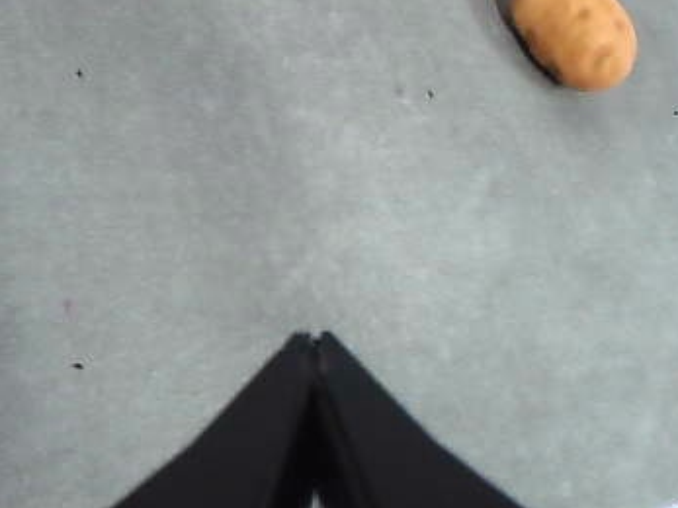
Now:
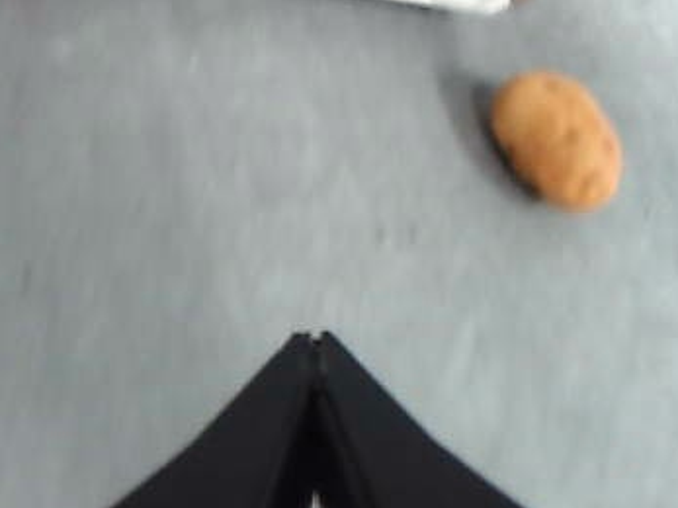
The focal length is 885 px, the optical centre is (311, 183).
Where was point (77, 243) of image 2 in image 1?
[122, 58]
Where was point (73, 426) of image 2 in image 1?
[115, 193]
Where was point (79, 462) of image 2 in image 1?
[120, 220]
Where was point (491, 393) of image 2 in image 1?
[503, 235]
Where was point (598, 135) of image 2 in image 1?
[611, 15]
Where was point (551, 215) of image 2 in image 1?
[573, 100]
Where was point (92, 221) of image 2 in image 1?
[136, 44]
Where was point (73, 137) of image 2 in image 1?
out of view
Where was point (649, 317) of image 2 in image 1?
[673, 199]
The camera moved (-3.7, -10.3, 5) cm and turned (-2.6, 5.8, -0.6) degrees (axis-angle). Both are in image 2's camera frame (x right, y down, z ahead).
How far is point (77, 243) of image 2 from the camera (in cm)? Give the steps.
Same point in image 1: (122, 58)
Lens distortion: small
With the camera's turn undone = (122, 58) rotated by (2.6, -5.8, 0.6) degrees = (26, 10)
Parallax in y = 10 - 243 = -233 px
Pixels from centre = 10 - 183 = -173 px
Depth = (focal length * move down - pixels from centre * move ahead) / parallax = (885 * (-10.3) - (-173) * 5) / (-233) = (-9115.5 - (-865)) / (-233) = -8250.5 / (-233) = 35.4 cm
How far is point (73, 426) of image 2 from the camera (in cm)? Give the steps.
Same point in image 1: (115, 193)
Lens distortion: small
With the camera's turn undone = (115, 193) rotated by (2.6, -5.8, 0.6) degrees = (18, 150)
Parallax in y = 150 - 426 = -276 px
Pixels from centre = 150 - 183 = -33 px
Depth = (focal length * move down - pixels from centre * move ahead) / parallax = (885 * (-10.3) - (-33) * 5) / (-276) = (-9115.5 - (-165)) / (-276) = -8950.5 / (-276) = 32.4 cm
